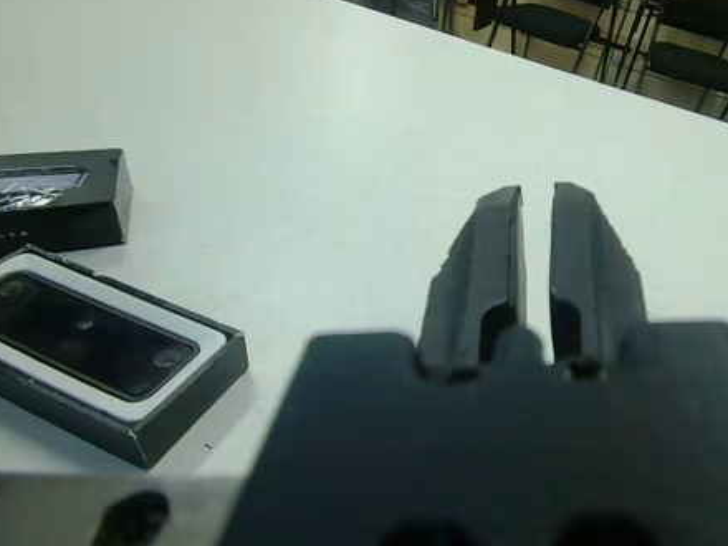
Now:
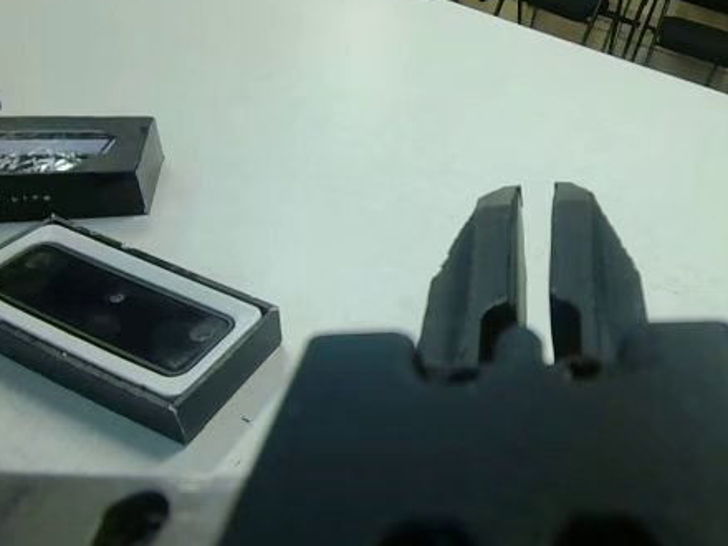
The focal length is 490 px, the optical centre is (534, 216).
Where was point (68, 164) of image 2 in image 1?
[44, 199]
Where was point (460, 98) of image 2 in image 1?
[443, 124]
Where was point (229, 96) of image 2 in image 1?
[212, 126]
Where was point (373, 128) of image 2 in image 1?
[353, 155]
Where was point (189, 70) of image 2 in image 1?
[174, 101]
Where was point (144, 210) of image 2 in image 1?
[122, 241]
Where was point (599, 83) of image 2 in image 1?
[582, 108]
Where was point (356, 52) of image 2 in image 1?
[341, 81]
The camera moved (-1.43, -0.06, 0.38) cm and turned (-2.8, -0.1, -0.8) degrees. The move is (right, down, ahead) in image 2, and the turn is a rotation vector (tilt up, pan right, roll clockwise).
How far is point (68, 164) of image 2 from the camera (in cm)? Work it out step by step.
In image 1: (44, 199)
Lens distortion: too large to triangulate
Estimated depth: about 21.7 cm
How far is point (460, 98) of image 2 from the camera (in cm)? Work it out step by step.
In image 1: (443, 124)
Lens distortion: small
Without the rotation = (443, 124) rotated by (2.8, 0.1, 0.8) degrees = (444, 98)
Parallax in x = 444 - 460 = -16 px
Pixels from centre = 444 - 534 = -90 px
Depth = (focal length * move right - pixels from centre * move ahead) / parallax = (490 * (-1.43) - (-90) * 0.38) / (-16) = (-700.7 - (-34.2)) / (-16) = -666.5 / (-16) = 41.7 cm
